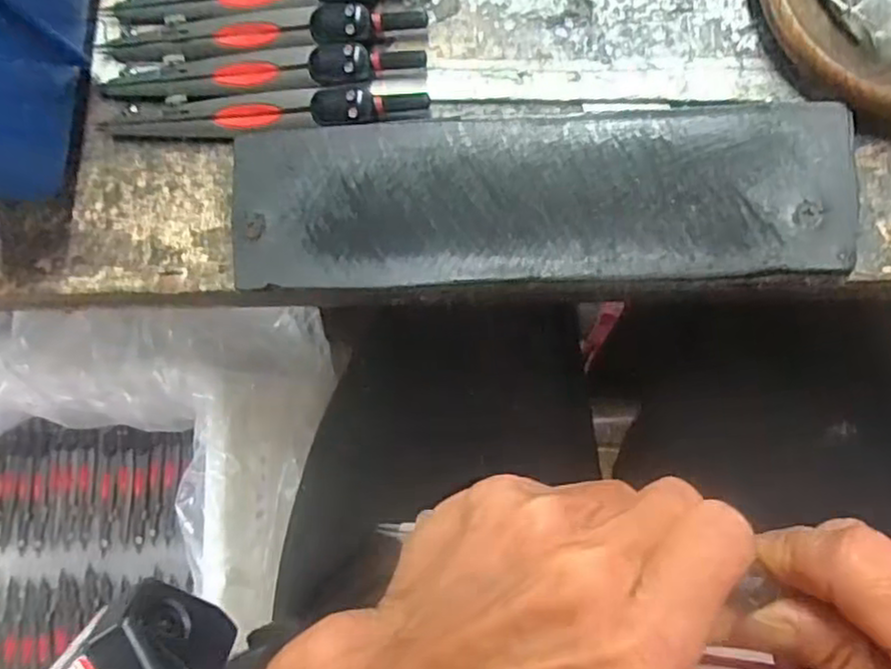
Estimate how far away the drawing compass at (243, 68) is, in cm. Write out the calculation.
Opposite edges: (100, 86), (427, 55)
Physical size ≈ 12.4 cm
Apparent size = √((427 − 100)² + (86 − 55)²) = 328 px
Focal length ≈ 670 px
Depth = focal length × physical size / apparent size = 670 × 12.4 / 328 = 25.3 cm
